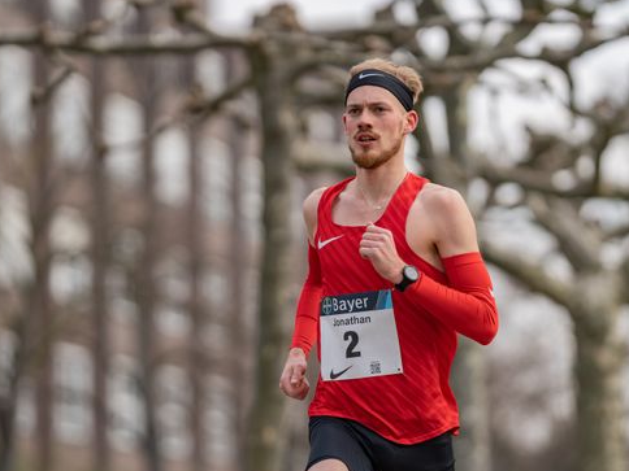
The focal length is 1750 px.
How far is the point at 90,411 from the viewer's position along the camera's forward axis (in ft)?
168

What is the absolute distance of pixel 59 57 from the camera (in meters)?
14.5

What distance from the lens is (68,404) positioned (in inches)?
1928

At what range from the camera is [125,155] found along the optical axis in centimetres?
5521

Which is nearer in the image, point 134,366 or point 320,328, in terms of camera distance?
point 320,328

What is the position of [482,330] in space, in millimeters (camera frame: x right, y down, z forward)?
(551, 311, 5730)

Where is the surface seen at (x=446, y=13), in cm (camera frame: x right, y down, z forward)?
(114, -192, 1513)

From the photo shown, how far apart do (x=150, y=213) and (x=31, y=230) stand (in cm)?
1091

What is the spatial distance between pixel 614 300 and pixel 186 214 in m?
40.6

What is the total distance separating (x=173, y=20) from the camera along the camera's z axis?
16216 millimetres

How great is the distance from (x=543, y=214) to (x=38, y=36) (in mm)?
7551

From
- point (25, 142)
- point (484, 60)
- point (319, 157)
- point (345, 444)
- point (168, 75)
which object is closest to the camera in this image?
point (345, 444)

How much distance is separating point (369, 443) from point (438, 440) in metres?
0.24

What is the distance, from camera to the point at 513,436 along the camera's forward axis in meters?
71.1

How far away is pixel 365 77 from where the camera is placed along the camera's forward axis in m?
5.88

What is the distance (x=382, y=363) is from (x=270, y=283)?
9716mm

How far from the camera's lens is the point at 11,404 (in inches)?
1187

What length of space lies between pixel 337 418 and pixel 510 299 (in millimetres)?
44816

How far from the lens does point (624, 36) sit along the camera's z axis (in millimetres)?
13469

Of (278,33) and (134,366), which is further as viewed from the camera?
(134,366)

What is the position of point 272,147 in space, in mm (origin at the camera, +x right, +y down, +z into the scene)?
(-384, -803, 15885)

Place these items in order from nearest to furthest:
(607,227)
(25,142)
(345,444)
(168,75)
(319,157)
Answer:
(345,444)
(319,157)
(607,227)
(25,142)
(168,75)

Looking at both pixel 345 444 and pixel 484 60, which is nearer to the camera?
pixel 345 444
